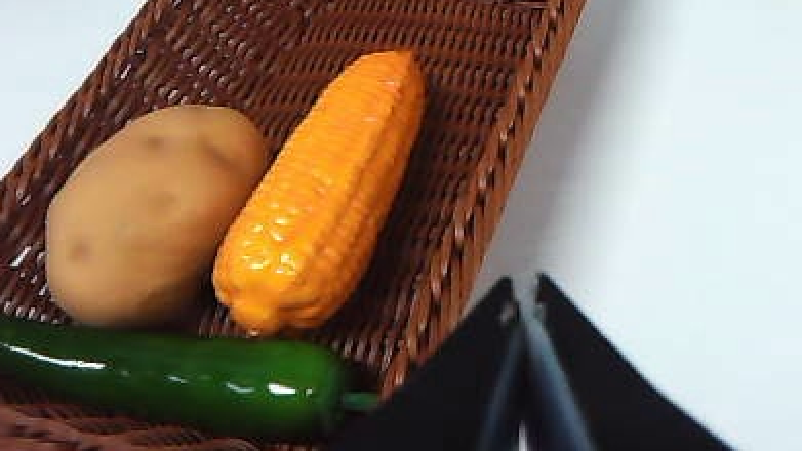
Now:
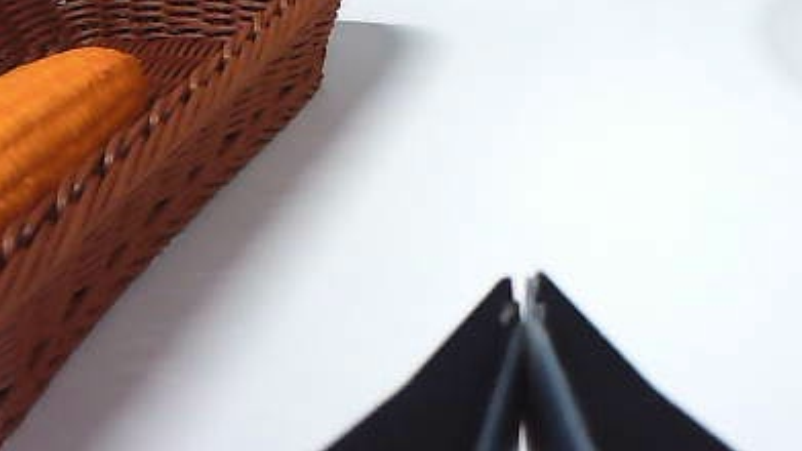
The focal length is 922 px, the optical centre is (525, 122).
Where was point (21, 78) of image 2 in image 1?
[337, 115]
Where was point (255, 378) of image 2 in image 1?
hidden
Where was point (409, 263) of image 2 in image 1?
[695, 267]
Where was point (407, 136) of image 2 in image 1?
[661, 106]
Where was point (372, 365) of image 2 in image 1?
[684, 382]
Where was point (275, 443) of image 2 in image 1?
out of view
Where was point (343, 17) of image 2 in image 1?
out of view
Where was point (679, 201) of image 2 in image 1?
out of view
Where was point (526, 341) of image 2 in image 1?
on the gripper
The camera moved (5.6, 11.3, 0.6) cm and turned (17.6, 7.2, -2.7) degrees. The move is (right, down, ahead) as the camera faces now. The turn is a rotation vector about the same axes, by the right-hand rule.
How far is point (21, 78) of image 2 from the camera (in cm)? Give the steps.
In image 1: (337, 115)
Lens distortion: small
Corrected for the turn = (337, 115) rotated by (-17.6, -7.2, 2.7) degrees = (193, 399)
Shift in y = 399 - 78 = 321 px
Pixels from centre = 399 - 122 = 277 px
Depth = (focal length · move down - pixels from centre · move ahead) / shift = (922 · 11.3 - 277 · 0.6) / 321 = (10418.6 - 166.2) / 321 = 10252.4 / 321 = 31.9 cm
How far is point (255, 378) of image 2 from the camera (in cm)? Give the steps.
In image 1: hidden, so can't triangulate
Depth ≈ 27.6 cm
